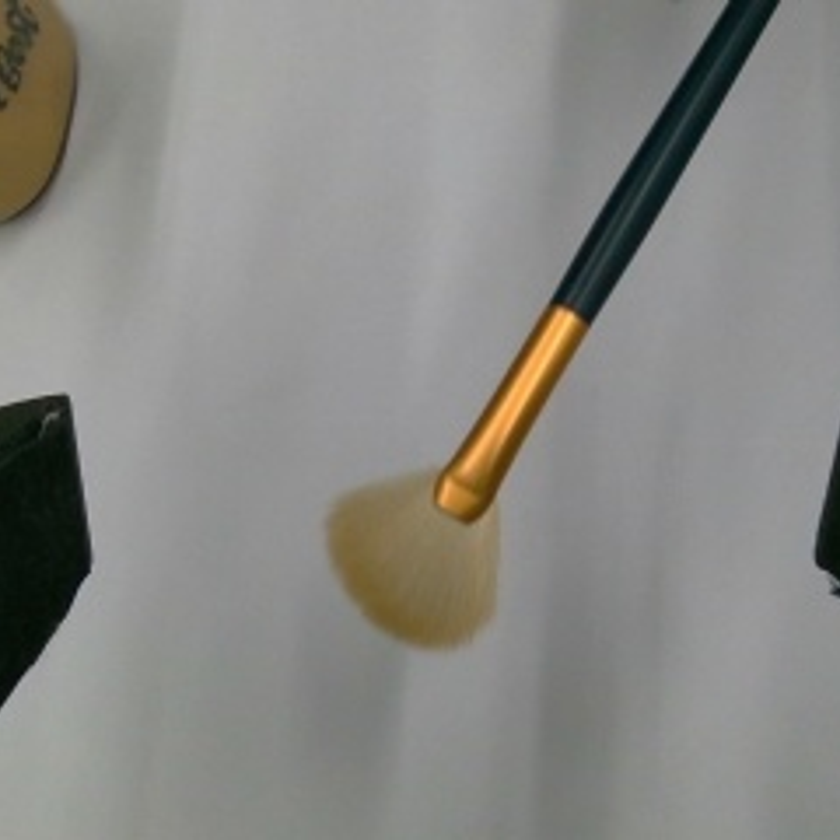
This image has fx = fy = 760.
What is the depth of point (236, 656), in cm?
19.3
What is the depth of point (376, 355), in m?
0.201
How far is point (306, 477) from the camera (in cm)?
19.8
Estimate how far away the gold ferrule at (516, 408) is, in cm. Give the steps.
Physical size ≈ 3.5 cm
Endpoints: (450, 514), (575, 316)
Apparent size = √((575 - 450)² + (514 - 316)²) = 234 px
Distance from the camera = focal length × physical size / apparent size = 760 × 3.5 / 234 = 11.4 cm
